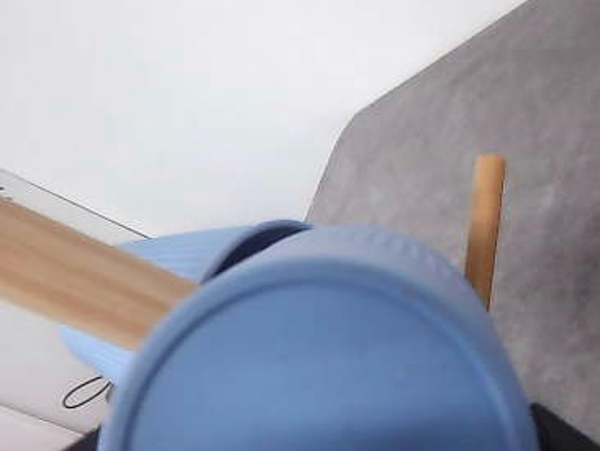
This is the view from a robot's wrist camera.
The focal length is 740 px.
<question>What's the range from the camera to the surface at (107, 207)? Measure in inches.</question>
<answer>51.8 inches</answer>
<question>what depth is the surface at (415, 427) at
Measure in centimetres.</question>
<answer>9.2 centimetres</answer>
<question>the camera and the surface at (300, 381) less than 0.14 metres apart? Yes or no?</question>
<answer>yes</answer>
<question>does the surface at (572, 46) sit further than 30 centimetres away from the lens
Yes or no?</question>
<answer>yes</answer>
